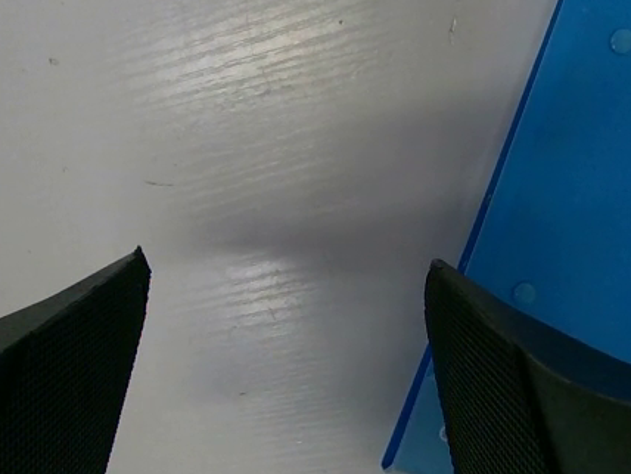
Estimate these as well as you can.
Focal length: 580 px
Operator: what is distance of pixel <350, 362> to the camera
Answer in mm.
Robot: ~220 millimeters
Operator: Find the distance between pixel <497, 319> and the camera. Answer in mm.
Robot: ~102 millimeters
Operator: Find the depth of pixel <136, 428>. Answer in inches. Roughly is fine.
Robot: ~9 inches
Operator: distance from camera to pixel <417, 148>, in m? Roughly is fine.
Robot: ~0.20 meters
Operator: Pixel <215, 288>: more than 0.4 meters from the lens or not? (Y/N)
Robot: N
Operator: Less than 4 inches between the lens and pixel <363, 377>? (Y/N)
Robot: N
